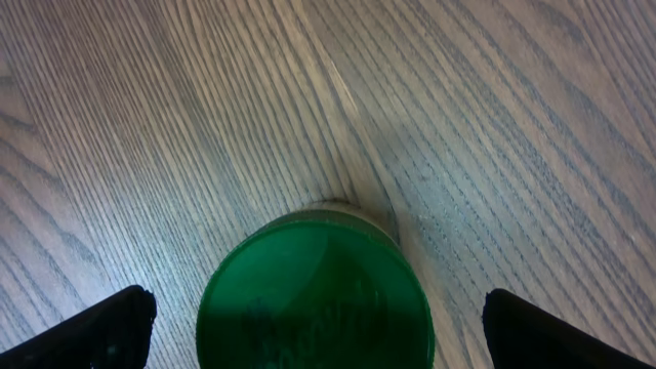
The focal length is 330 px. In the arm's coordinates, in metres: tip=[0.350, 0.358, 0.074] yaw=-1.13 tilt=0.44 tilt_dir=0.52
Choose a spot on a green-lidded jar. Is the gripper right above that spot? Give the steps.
Green-lidded jar: at (313, 292)
Going straight down, the gripper lands at: (324, 305)
Offset right in the picture ≈ -0.003 m
Offset up in the picture ≈ 0.006 m
Picture right, in the arm's axes = (cos(yaw), sin(yaw)) = (cos(-1.13), sin(-1.13)) = (0.427, -0.904)
Picture up, in the arm's axes = (-sin(yaw), cos(yaw)) = (0.904, 0.427)
Move = offset right × picture right + offset up × picture up = -0.003 × (0.427, -0.904) + 0.006 × (0.904, 0.427) = (0.004, 0.005) m
New position = tip + move = (0.350, 0.358) + (0.004, 0.005) = (0.354, 0.363) m
Distance to move = √(0.004² + 0.005²) = 0.006 m
Lined up (within 0.02 m)? 0.006 < 0.02, so yes
